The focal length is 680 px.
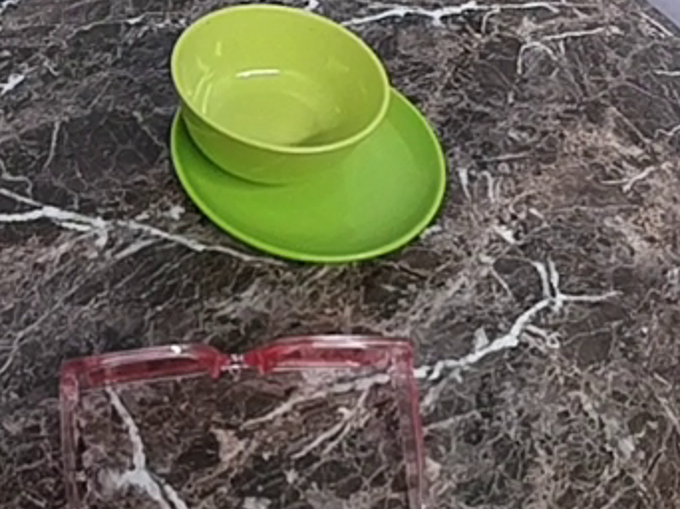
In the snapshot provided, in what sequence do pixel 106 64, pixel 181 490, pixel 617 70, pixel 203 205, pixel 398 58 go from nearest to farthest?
1. pixel 181 490
2. pixel 203 205
3. pixel 106 64
4. pixel 398 58
5. pixel 617 70

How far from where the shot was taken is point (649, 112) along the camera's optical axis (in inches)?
19.67

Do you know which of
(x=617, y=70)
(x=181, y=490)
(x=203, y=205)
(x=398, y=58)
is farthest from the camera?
(x=617, y=70)

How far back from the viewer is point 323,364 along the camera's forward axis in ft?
1.016

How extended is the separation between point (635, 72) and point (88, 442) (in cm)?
50.1

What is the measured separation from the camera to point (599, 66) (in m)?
0.519

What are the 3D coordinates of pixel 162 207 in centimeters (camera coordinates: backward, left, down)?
(-34.4, 9.2, -2.4)

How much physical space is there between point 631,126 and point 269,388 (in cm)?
34.8

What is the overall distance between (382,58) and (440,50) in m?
0.049

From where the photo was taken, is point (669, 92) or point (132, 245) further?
point (669, 92)

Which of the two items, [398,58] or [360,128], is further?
[398,58]

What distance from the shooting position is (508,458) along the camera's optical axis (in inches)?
12.01

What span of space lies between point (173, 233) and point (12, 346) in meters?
0.099

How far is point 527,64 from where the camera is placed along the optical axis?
49.3cm

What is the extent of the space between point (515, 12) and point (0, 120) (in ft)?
1.335

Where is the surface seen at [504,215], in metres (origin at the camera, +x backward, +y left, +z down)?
(-0.394, -0.096, -0.023)

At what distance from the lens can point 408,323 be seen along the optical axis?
337 millimetres

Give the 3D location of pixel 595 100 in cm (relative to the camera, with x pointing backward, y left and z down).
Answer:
(-48.8, -19.5, -11.7)

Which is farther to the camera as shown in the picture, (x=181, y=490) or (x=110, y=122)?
(x=110, y=122)

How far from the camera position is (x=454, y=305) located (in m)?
0.349

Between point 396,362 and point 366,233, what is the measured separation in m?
0.071

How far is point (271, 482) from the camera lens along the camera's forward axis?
0.276m

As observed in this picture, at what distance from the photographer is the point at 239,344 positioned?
1.015ft
